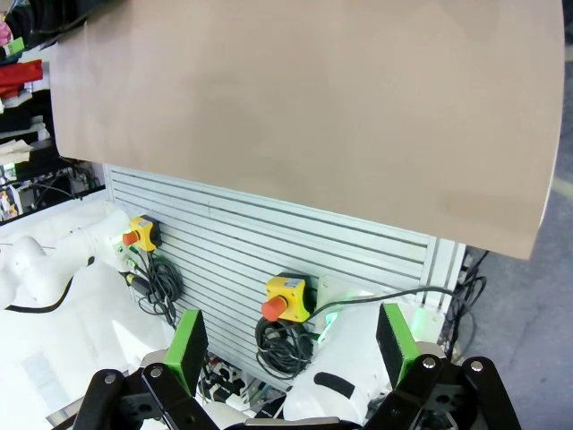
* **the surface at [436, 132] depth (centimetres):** 29.7
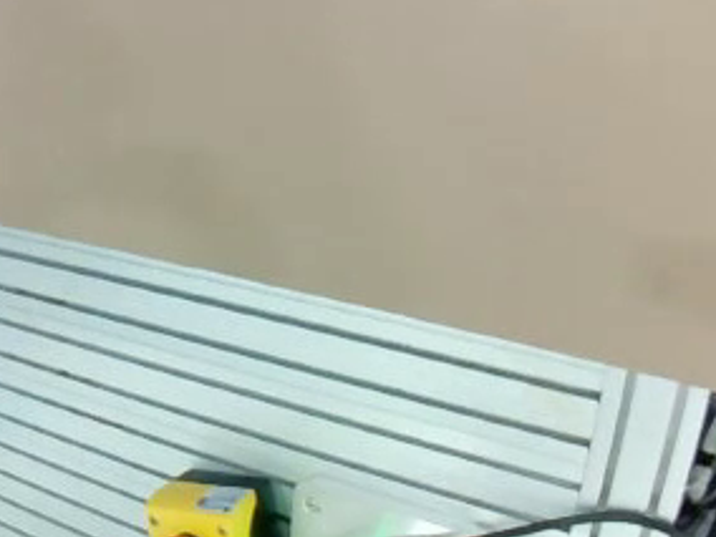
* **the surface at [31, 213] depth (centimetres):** 46.3
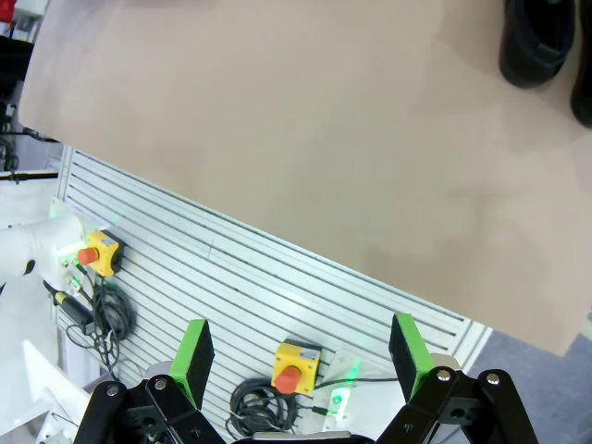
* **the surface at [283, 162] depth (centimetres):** 41.7
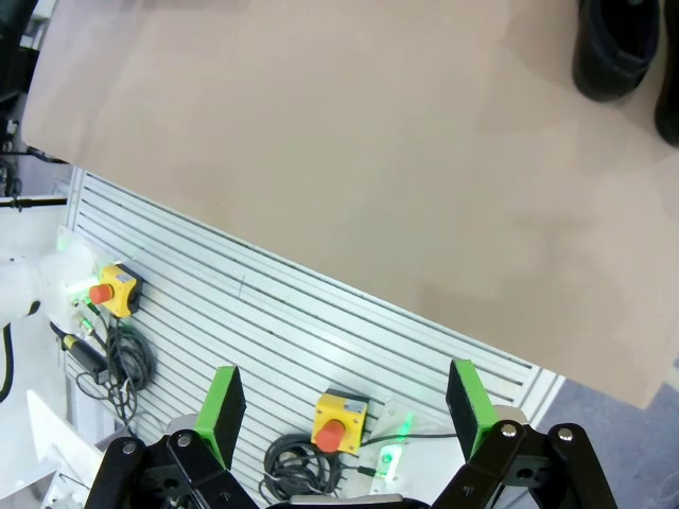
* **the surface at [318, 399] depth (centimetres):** 61.7
